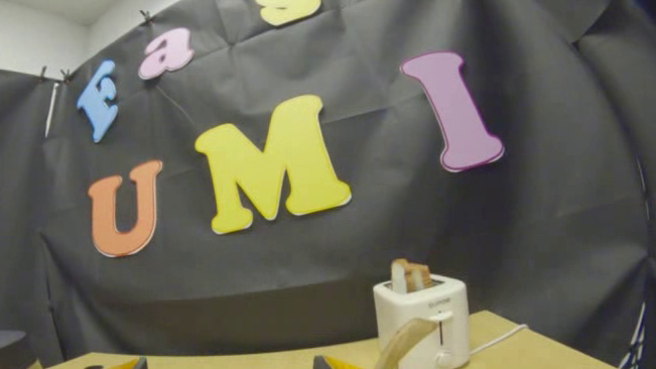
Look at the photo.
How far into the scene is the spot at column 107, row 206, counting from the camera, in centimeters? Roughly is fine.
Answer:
89 centimeters
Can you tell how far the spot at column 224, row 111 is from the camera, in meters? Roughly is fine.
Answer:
0.86 meters
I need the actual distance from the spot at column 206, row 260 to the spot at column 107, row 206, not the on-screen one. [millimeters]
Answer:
436 millimeters
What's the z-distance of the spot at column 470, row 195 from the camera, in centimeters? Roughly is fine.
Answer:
69 centimeters
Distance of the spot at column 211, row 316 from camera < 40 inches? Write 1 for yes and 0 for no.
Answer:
1
